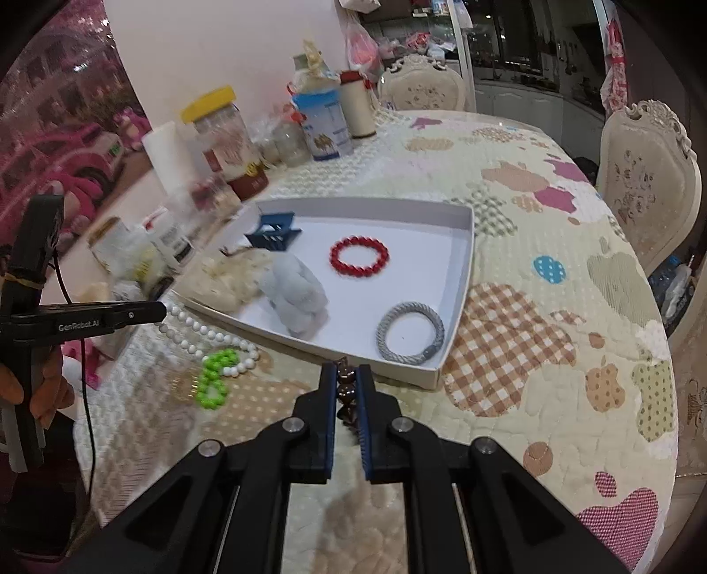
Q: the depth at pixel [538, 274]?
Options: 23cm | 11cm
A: 23cm
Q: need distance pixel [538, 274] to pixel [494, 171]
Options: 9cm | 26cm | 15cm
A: 26cm
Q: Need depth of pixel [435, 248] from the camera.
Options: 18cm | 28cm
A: 28cm
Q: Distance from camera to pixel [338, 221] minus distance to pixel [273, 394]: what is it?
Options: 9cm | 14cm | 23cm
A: 14cm
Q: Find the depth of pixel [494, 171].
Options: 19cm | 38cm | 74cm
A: 38cm
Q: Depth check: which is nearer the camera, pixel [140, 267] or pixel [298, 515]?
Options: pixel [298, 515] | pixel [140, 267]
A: pixel [298, 515]
